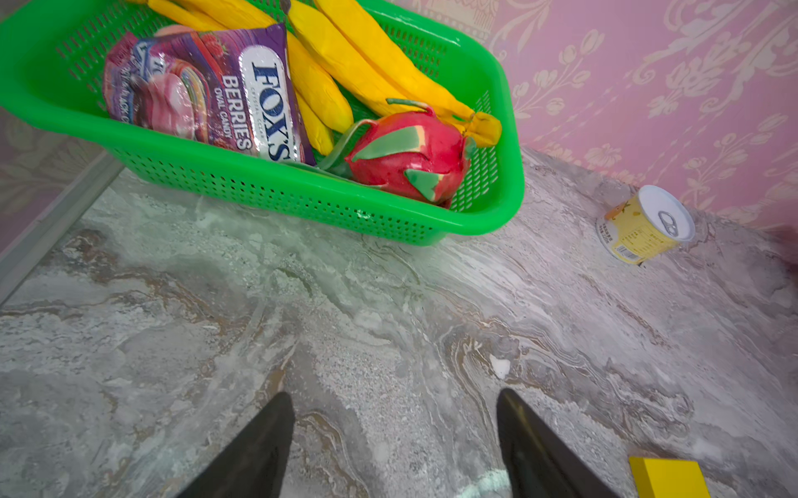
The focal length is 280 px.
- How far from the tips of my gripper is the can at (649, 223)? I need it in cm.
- Approx. 37.6 centimeters.
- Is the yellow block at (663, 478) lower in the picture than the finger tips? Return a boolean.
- True.
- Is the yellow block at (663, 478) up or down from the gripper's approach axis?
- Down.
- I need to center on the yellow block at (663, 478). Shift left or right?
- Right.
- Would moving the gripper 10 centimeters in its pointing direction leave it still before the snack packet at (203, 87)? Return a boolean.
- True
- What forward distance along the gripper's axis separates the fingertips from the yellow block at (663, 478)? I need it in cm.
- Approx. 6.4 centimeters.
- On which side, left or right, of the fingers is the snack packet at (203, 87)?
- Left.
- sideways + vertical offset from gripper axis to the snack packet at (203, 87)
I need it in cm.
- Left by 15.0 centimeters, up by 9.3 centimeters.
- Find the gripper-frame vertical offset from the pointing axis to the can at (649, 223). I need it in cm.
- Down by 3.6 centimeters.
